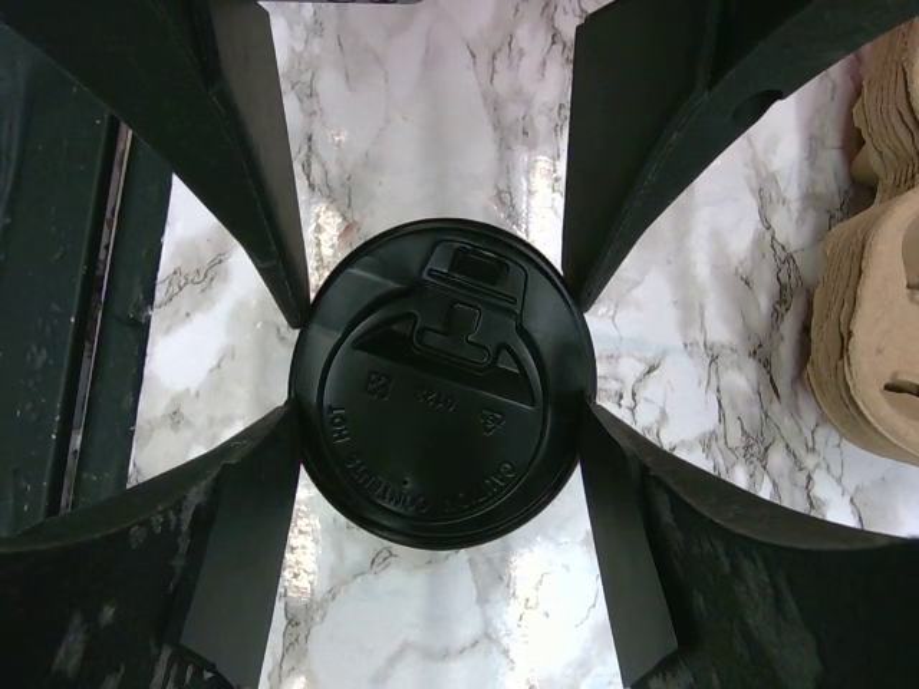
Question: what's the forward distance to the round black sip lid from the fingertips along the approach axis
Answer: 0.3 inches ahead.

